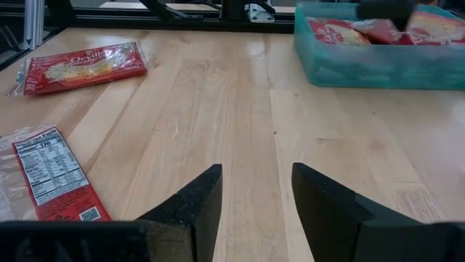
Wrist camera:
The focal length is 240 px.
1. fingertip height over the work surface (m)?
0.099
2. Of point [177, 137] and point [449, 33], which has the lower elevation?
point [177, 137]
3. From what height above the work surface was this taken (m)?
0.188
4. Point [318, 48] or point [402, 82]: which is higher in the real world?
point [318, 48]
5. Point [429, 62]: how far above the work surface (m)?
0.050
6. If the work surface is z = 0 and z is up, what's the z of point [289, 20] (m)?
0.020
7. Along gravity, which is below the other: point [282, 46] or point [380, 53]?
point [282, 46]
